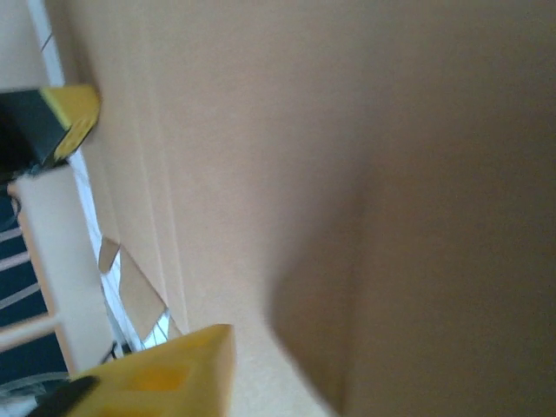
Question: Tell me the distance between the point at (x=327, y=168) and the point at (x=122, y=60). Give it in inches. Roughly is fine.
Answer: 7

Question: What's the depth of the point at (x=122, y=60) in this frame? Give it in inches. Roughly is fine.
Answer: 9

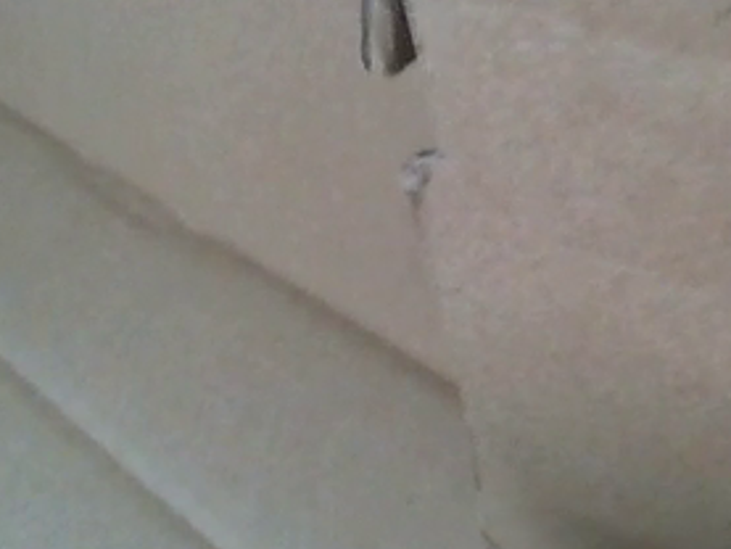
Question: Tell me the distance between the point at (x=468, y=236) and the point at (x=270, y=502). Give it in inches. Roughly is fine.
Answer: 5

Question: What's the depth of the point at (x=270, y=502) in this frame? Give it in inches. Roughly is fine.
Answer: 8

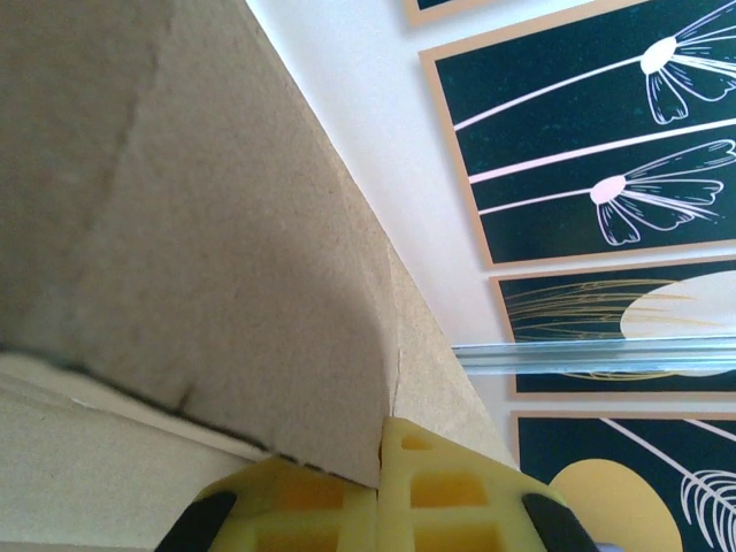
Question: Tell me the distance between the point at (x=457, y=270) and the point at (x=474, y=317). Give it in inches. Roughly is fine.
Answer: 6

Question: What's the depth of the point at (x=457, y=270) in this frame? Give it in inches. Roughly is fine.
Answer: 25

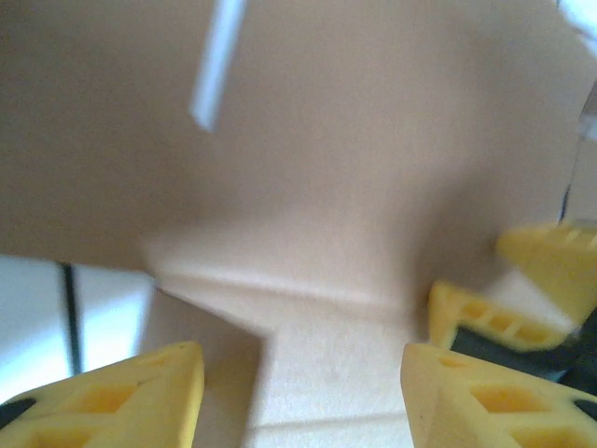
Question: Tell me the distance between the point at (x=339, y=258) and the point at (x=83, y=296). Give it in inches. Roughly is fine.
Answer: 4

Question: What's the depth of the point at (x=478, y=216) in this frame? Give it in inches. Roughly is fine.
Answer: 8

